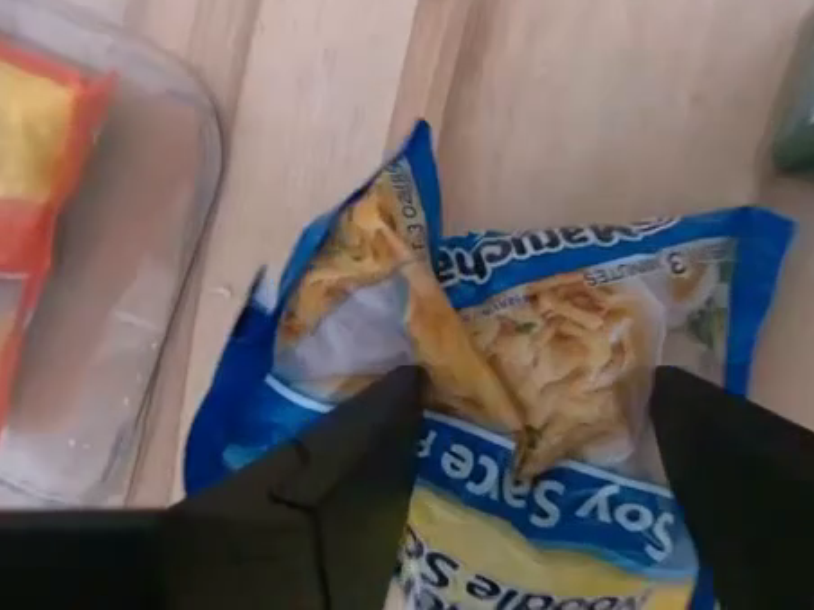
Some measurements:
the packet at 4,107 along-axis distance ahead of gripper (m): 0.04
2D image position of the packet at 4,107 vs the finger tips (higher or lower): higher
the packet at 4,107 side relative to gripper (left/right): left
